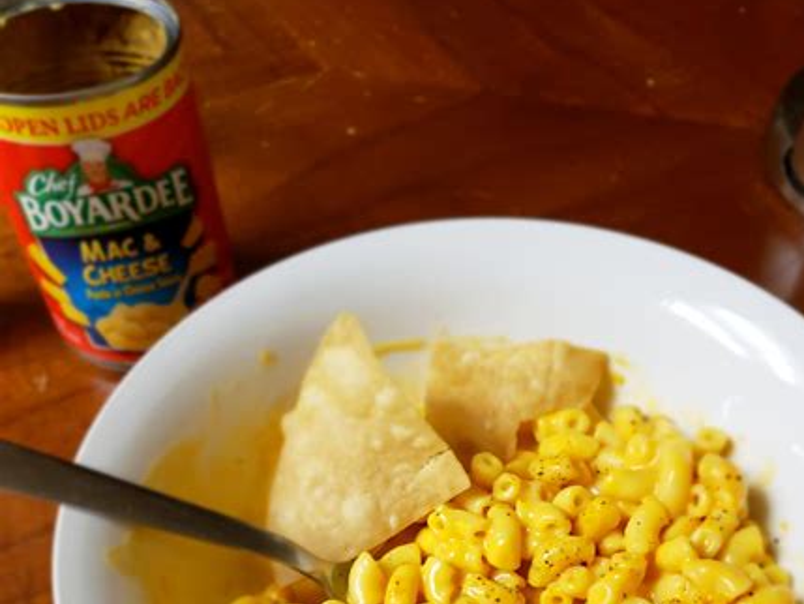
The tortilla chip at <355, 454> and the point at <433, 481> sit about 25 mm from each other.
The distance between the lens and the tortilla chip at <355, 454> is 499 mm.
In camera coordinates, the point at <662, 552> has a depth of 489 mm.
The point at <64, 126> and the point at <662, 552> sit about 208 mm from each other.
